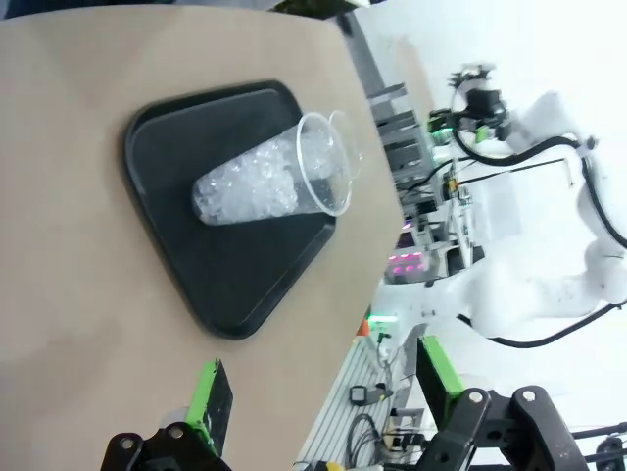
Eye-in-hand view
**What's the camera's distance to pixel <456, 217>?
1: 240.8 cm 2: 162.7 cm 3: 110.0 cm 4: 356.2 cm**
1

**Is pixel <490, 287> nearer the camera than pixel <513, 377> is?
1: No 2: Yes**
2

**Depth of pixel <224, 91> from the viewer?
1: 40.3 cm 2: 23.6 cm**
1

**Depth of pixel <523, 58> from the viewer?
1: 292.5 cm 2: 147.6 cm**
1

